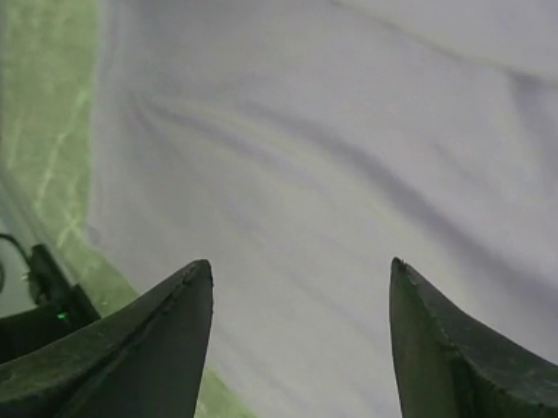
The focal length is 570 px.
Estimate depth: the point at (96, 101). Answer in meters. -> It's roughly 0.460 m from the lens.
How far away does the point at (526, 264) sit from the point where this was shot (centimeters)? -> About 20.8 cm.
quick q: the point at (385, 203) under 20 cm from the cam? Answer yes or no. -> no
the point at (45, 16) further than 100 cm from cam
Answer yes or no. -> no
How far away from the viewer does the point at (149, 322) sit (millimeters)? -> It's about 102 mm away.
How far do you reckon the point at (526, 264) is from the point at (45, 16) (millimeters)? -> Somewhere around 463 mm.
